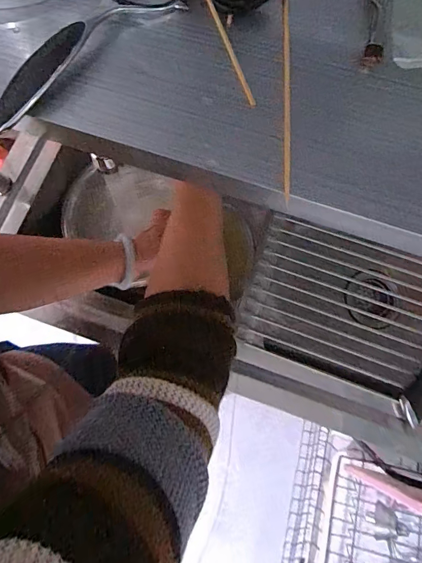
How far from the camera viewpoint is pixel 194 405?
0.326 metres

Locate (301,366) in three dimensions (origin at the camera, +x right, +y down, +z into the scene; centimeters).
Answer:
(13.3, 11.2, 57.7)

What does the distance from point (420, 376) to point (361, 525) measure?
1.440ft

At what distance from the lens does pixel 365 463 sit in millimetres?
829

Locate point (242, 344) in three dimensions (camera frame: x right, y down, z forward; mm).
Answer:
(49, 81, 581)

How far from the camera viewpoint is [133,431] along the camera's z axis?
29.6 cm

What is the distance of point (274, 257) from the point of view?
585mm

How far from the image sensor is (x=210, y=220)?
1.969 feet

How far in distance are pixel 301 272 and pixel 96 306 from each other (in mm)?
319

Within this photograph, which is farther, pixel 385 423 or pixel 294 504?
pixel 294 504

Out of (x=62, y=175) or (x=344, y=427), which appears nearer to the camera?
(x=344, y=427)

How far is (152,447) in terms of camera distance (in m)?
0.294

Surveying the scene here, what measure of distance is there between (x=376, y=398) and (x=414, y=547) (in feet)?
1.430

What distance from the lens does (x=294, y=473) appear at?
1208 mm

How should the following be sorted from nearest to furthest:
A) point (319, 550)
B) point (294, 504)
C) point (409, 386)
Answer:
point (409, 386) → point (319, 550) → point (294, 504)

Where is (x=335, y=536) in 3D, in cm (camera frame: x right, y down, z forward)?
(23.6, 44.9, 81.4)

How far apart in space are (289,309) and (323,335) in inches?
2.37

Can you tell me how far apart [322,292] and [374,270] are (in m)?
0.087

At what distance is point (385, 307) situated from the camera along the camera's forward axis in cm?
57.0

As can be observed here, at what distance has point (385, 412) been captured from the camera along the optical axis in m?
0.564

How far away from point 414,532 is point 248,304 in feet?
1.907

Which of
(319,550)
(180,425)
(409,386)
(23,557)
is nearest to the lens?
(23,557)

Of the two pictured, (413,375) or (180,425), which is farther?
(413,375)
